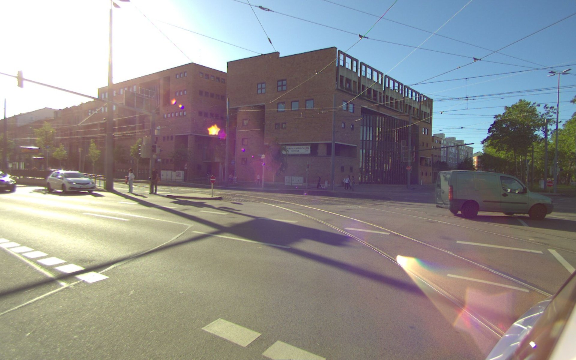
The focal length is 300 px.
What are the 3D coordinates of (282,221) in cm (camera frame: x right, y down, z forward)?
(-4, 136, 924)

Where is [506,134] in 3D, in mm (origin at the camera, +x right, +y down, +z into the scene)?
(35966, -6516, 48118)

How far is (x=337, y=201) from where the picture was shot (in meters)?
16.9

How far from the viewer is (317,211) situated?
485 inches

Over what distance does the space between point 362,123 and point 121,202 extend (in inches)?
1670

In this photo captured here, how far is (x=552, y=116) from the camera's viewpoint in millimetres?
42687

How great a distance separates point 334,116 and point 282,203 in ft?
81.7

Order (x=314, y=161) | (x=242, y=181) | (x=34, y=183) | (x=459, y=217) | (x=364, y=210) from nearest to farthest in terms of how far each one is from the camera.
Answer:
(x=459, y=217) < (x=364, y=210) < (x=34, y=183) < (x=314, y=161) < (x=242, y=181)

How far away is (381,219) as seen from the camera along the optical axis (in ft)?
33.4

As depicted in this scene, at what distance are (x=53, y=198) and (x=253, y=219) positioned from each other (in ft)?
46.7

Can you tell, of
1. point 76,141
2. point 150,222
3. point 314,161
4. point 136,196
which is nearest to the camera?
point 150,222

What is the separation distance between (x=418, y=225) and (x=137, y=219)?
876 cm

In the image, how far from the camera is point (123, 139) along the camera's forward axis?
70080 millimetres

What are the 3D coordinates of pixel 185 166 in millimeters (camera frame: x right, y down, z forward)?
(-17303, -1710, 52242)

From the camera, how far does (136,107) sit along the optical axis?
19635mm

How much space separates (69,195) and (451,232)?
21132mm

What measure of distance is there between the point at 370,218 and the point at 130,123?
70212mm

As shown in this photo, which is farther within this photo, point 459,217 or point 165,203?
point 165,203

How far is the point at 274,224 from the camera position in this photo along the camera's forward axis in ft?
28.8

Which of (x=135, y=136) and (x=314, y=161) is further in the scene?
(x=135, y=136)

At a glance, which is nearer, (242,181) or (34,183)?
(34,183)

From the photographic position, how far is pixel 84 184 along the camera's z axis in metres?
20.5

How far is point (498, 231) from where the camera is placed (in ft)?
27.6
